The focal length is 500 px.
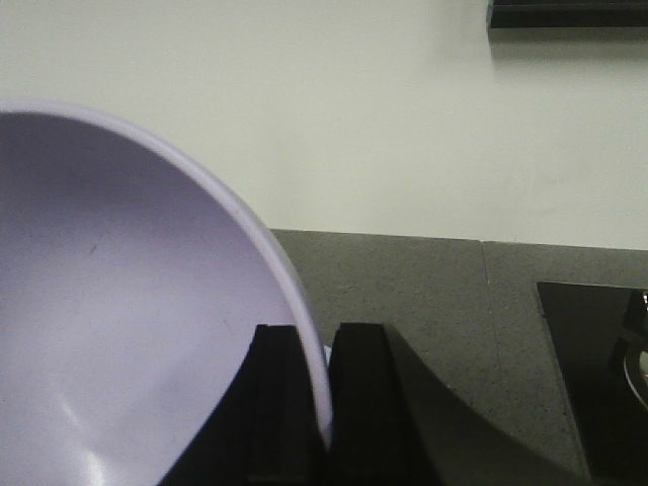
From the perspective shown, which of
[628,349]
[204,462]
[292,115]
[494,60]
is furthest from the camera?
[292,115]

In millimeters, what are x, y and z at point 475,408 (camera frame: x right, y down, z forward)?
(142, 173, 485)

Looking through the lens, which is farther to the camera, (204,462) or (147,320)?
(147,320)

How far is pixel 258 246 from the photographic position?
100 millimetres

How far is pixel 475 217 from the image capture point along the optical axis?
734 millimetres

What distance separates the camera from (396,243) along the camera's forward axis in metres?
0.752

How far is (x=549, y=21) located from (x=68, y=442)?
1.885ft

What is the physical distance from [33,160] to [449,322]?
0.529 m

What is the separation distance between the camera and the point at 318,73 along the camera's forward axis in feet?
2.230

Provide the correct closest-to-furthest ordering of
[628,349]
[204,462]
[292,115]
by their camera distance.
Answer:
[204,462] → [628,349] → [292,115]

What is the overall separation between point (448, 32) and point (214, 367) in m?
0.585

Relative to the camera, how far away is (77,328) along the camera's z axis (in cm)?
15.5

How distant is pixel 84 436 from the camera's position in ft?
0.503

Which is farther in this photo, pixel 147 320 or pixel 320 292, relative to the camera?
pixel 320 292

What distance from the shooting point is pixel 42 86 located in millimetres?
768

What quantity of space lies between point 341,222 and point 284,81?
228 mm

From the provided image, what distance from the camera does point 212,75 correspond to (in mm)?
709

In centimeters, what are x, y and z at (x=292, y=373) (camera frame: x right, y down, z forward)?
(-0.6, 2.7, 9.2)

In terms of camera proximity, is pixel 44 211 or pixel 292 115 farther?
pixel 292 115

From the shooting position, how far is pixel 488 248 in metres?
0.727

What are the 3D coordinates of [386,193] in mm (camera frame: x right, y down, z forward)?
(88, -50, 744)

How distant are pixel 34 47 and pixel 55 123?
2.506ft

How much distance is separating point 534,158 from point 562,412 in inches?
13.32
